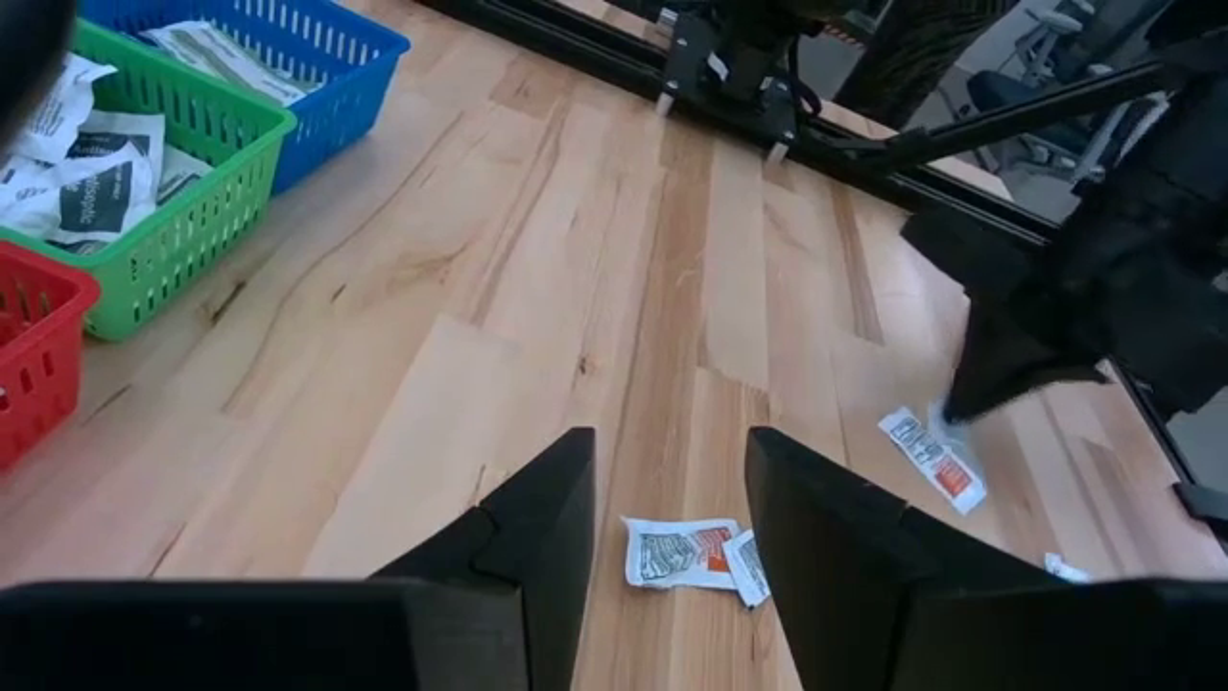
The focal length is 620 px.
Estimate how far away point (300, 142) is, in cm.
29.5
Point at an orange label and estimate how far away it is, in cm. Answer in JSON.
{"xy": [714, 536], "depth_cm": 26.5}
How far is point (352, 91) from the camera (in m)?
0.311
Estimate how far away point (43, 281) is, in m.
0.181
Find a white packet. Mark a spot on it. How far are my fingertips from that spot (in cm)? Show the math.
Where the fingertips would meet: at (675, 460), depth ≈ 11.0 cm
White packet: at (676, 555), depth ≈ 25.2 cm
Ahead = object depth − fingertip depth = 25.2 − 11.0 = 14.2 cm
Right of the fingertips ≈ 1.3 cm
Down from the fingertips ≈ 6.4 cm
Distance = √(ahead² + right² + down²) = √(14.2² + 1.3² + 6.4²) = 15.6 cm
